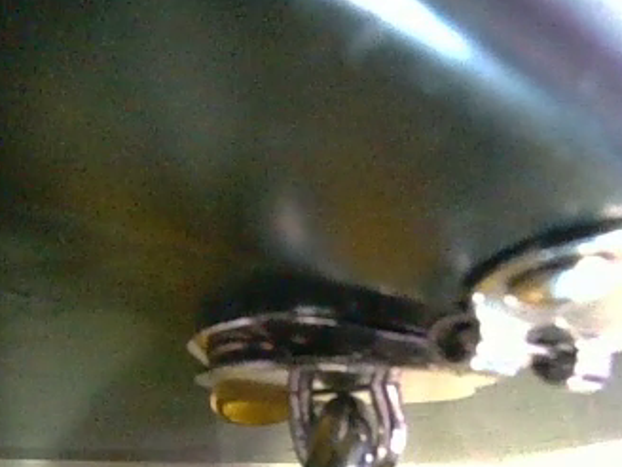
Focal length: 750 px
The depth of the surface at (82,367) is 7.0 cm.
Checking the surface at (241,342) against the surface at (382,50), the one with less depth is the surface at (382,50).
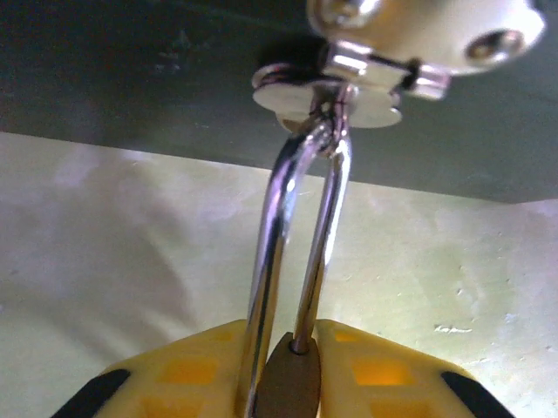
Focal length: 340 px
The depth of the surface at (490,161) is 8.0 cm.
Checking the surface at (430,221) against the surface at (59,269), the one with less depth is the surface at (59,269).
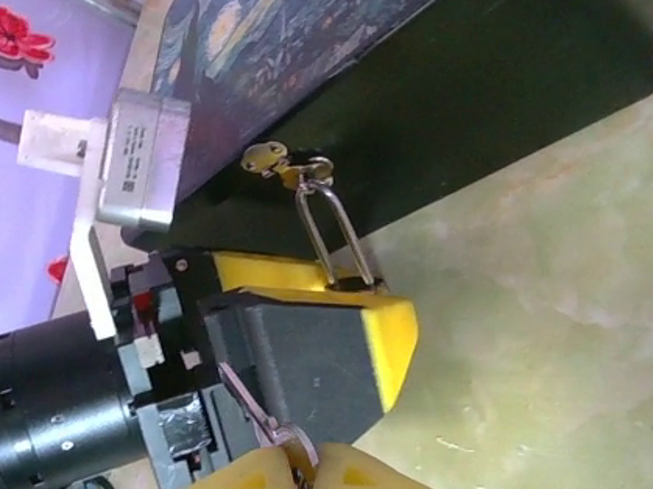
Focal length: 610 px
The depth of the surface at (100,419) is 18.5 cm.
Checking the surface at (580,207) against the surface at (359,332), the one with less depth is the surface at (359,332).
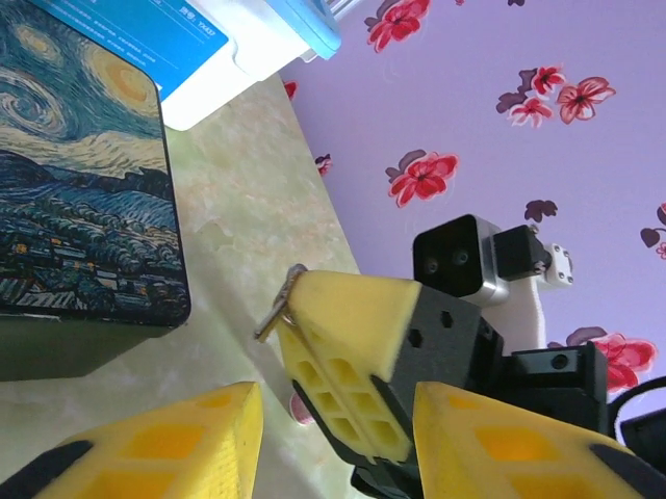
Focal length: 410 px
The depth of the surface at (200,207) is 38.7 cm.
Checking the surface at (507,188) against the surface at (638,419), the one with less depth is the surface at (638,419).
